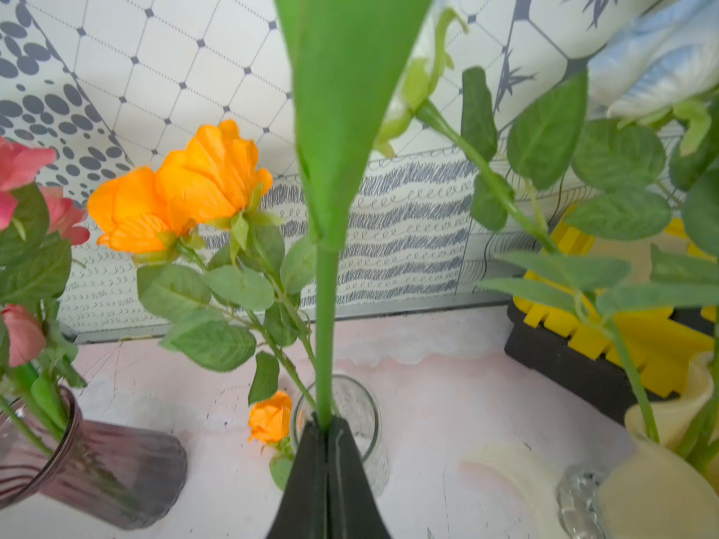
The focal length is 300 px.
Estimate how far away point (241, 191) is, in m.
0.205
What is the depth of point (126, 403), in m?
0.513
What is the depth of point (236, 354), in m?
0.246
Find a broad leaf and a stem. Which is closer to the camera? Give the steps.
Broad leaf: at (543, 135), depth ≈ 12.8 cm
Stem: at (328, 257), depth ≈ 6.6 cm
Comparison: 6.6 < 12.8
Answer: stem
